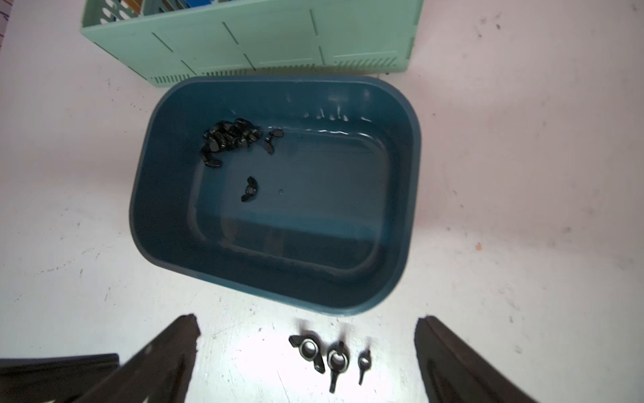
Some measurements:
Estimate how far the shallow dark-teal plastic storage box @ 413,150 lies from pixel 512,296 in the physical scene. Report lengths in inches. ~5.7 inches
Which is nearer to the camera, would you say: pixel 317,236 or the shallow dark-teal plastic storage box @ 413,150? Should be the shallow dark-teal plastic storage box @ 413,150.
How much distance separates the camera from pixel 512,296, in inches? 7.3 inches or so.
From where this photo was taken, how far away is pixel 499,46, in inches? Roughly 8.4 inches.
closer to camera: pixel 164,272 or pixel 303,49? Closer: pixel 303,49
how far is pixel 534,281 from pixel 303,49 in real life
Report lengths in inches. Estimated: 11.0 inches.
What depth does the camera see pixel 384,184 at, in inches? Close to 8.7 inches.
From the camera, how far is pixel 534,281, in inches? 7.2 inches, roughly.
